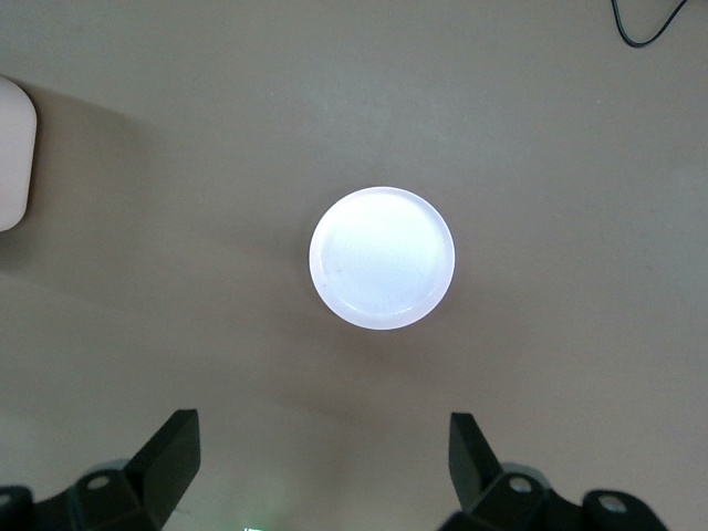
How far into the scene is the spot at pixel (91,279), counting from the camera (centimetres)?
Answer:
Around 59.1cm
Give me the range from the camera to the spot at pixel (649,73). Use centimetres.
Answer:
Around 50.4cm
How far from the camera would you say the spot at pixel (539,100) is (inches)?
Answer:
Around 20.3in
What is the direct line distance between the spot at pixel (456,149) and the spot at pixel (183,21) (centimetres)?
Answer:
Around 37.0cm
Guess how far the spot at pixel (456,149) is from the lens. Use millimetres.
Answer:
Around 532mm
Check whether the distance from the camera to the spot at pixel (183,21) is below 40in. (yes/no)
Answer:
Yes
